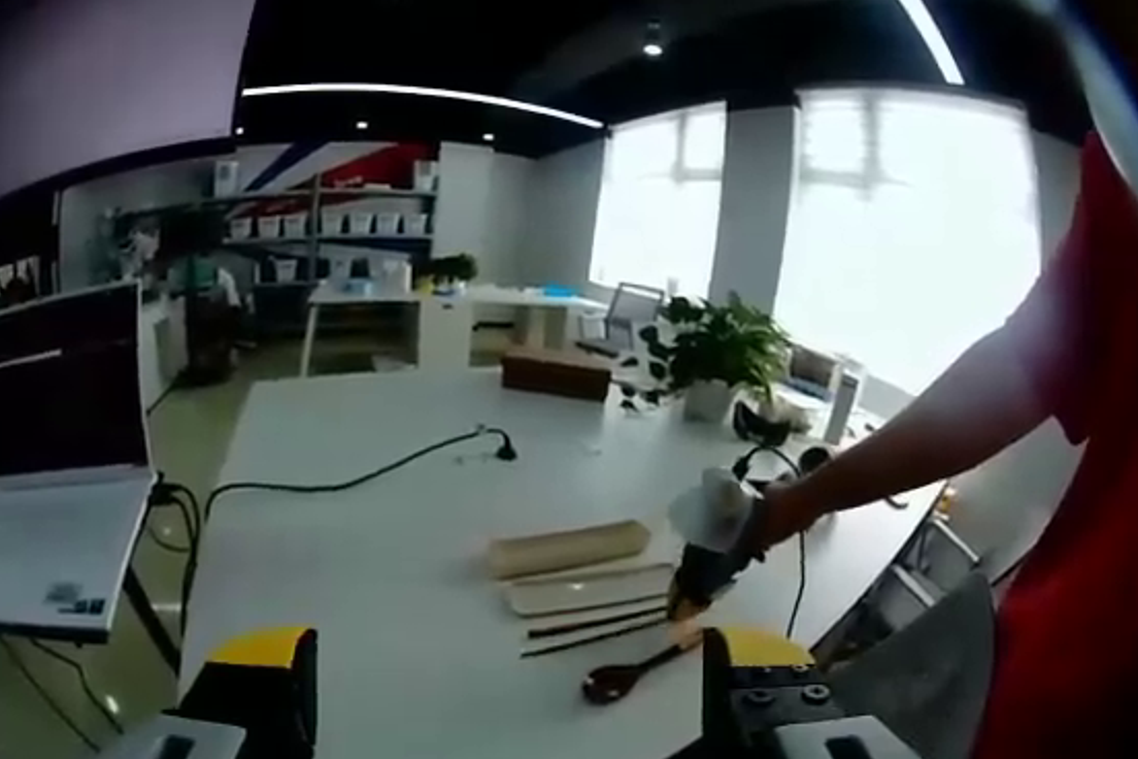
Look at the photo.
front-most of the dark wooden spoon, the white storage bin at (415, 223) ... The dark wooden spoon
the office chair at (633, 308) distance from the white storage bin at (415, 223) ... 354.3 cm
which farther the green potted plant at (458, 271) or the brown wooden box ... The green potted plant
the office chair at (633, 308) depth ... 319.8 cm
